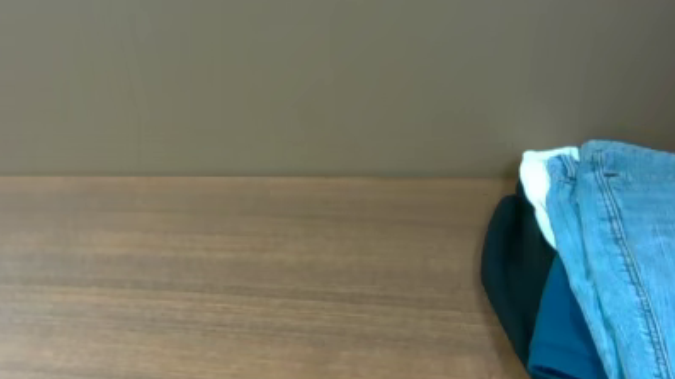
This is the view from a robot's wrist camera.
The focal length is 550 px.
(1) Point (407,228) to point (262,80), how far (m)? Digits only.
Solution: 0.220
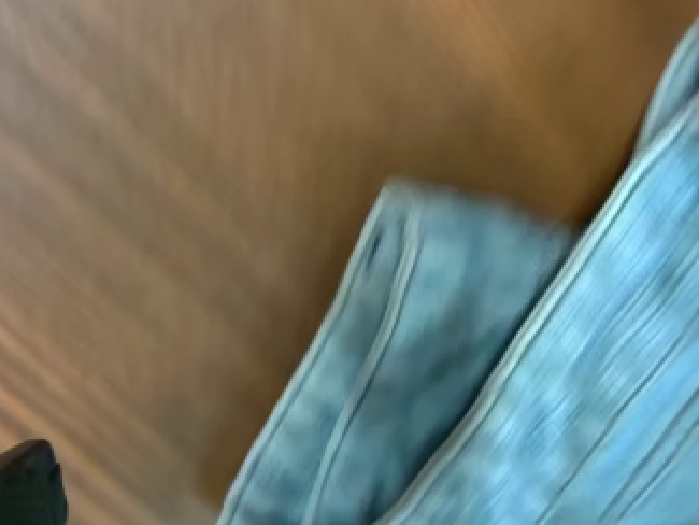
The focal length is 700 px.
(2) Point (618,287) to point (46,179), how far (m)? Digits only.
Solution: 0.153
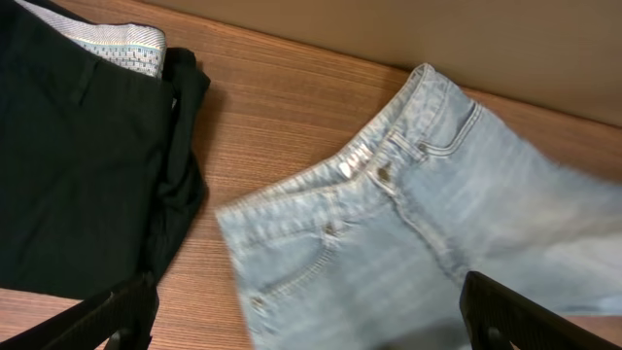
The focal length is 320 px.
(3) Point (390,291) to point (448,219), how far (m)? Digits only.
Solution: 0.104
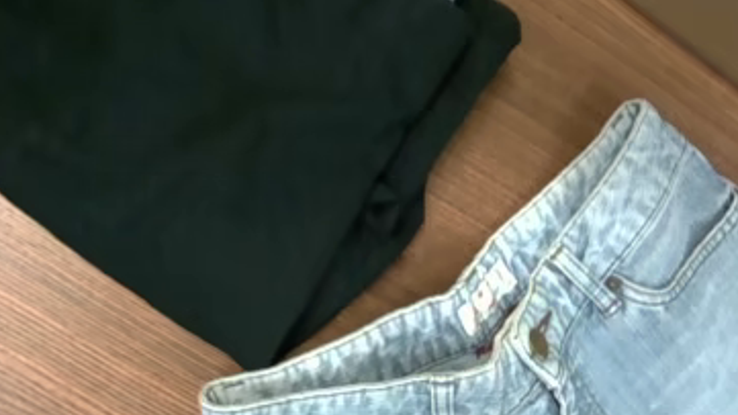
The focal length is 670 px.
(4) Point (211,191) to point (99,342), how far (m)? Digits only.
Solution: 0.101
